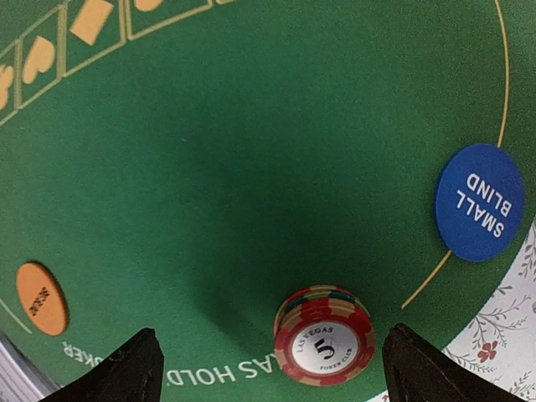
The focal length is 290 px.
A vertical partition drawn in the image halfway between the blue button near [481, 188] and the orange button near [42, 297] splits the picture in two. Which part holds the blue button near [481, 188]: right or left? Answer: Right.
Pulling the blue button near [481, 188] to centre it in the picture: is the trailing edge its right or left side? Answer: Right.
